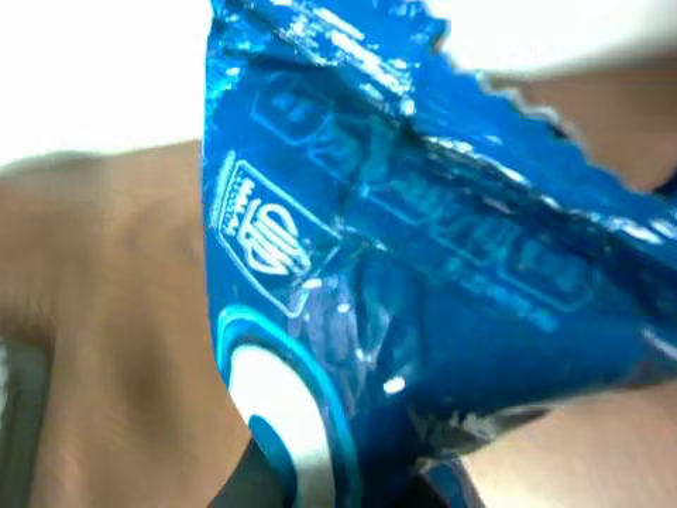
<question>The surface at 175,311 is less than 20 cm from camera, true? Answer yes or no.</question>
<answer>no</answer>
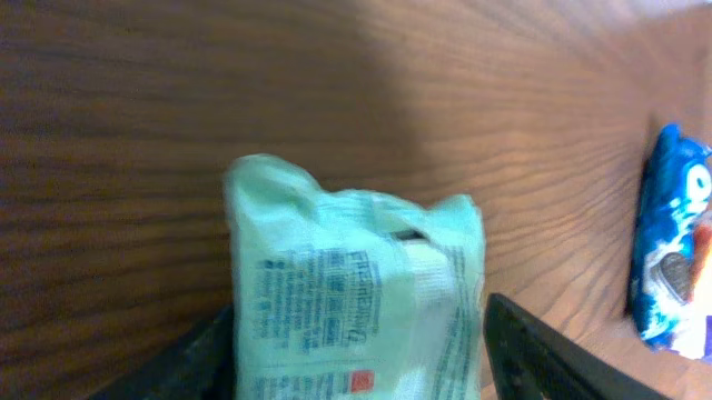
<question>The surface at 576,250 is less than 10 cm from camera, true? Answer yes or no.</question>
<answer>no</answer>
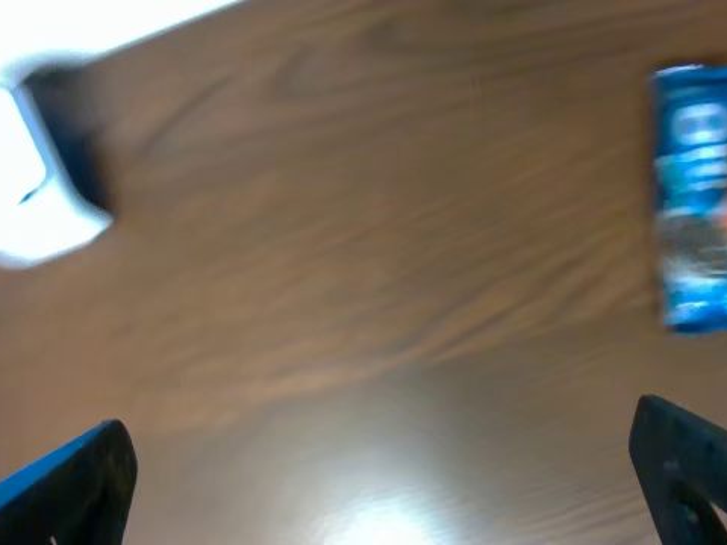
<question>The surface at 671,421 is less than 3.8 cm from camera, true? Answer yes or no.</question>
<answer>no</answer>
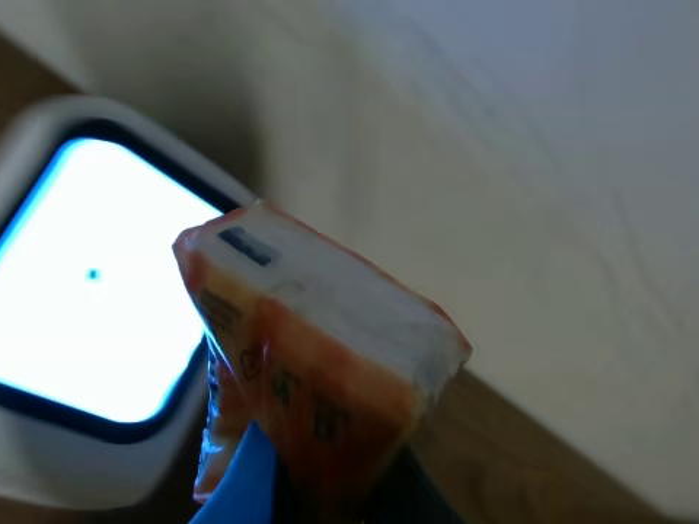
<question>The surface at 223,486 is less than 4 cm from camera, true? Answer yes or no.</question>
<answer>no</answer>
